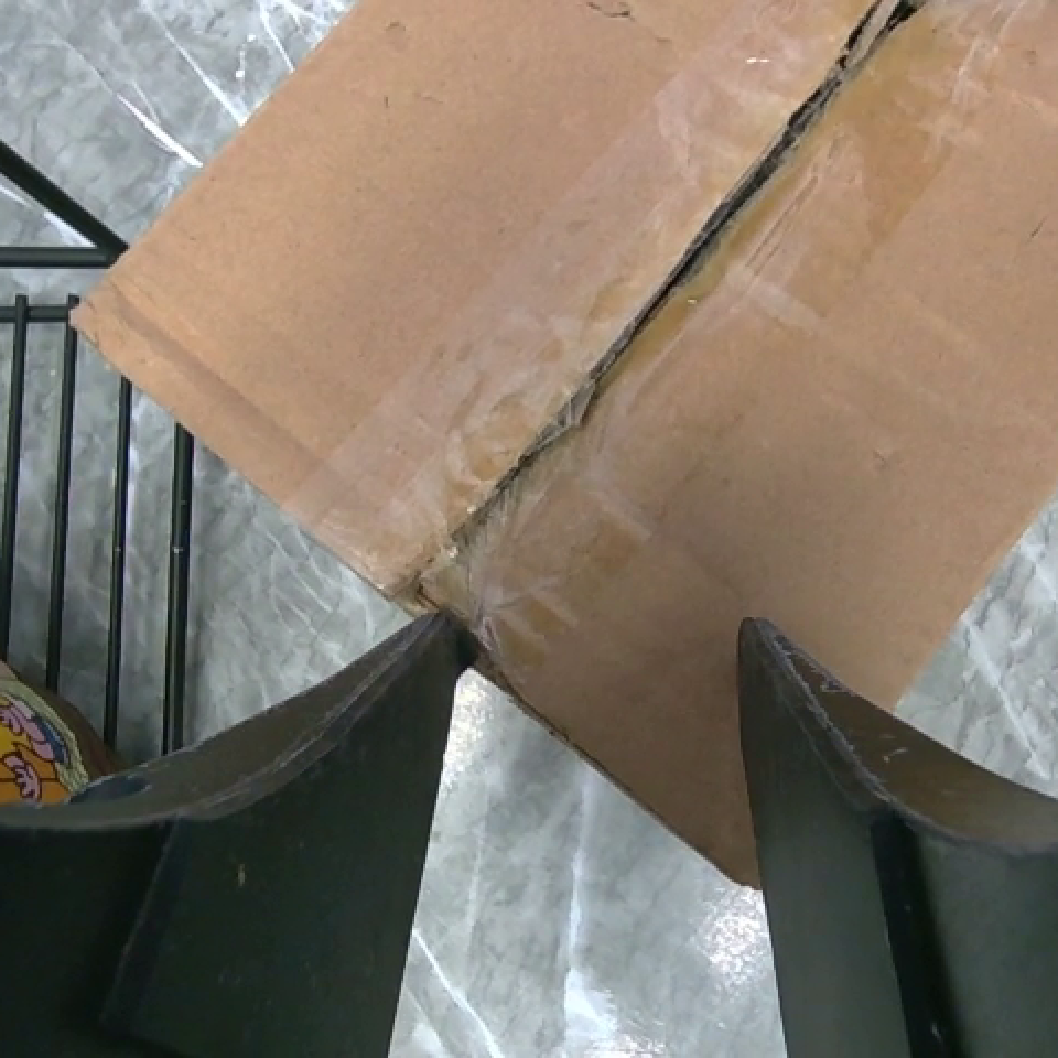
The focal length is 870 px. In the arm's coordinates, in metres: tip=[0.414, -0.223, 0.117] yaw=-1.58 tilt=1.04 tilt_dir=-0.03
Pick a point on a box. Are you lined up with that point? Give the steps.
Box: pixel (640, 325)
Going straight down, the gripper lands at: (595, 638)
Offset right in the image: about 0.007 m
Offset up in the image: about 0.058 m
Image right, in the arm's axes = (cos(yaw), sin(yaw)) = (cos(-1.58), sin(-1.58)) = (-0.009, -1.000)
Image up, in the arm's axes = (-sin(yaw), cos(yaw)) = (1.000, -0.009)
Move = offset right * image right + offset up * image up = 0.007 * (-0.009, -1.000) + 0.058 * (1.000, -0.009) = (0.058, -0.008) m
Goal = tip + move = (0.414, -0.223) + (0.058, -0.008) = (0.472, -0.231) m
Distance to move = sqrt(0.058^2 + (-0.008)^2) = 0.059 m
Lined up (within 0.02 m)? 0.059 >= 0.02, so no
